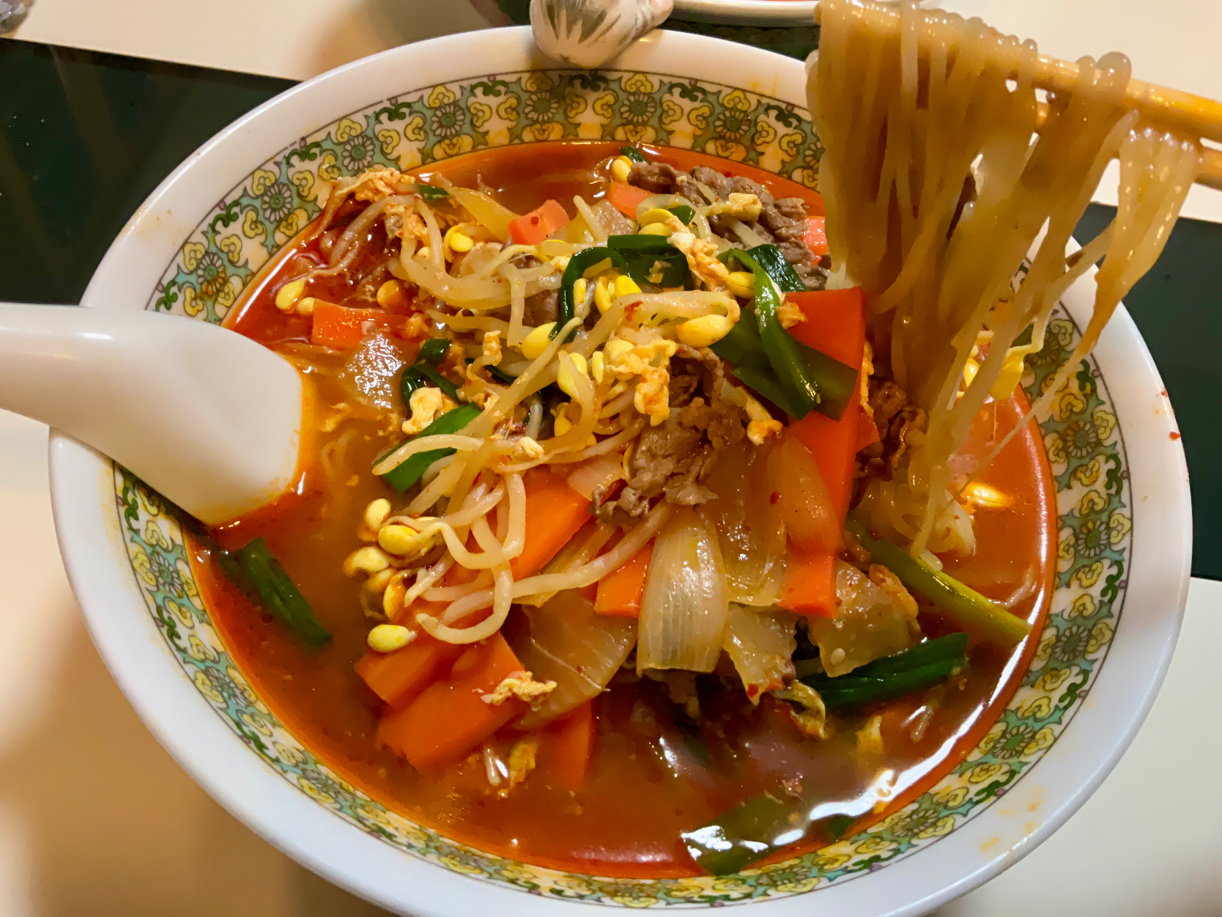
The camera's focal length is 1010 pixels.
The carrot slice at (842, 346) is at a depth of 19 centimetres.
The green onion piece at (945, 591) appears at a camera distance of 20 centimetres.
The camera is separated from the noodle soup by 19 centimetres.
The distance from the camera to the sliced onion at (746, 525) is 19 centimetres.
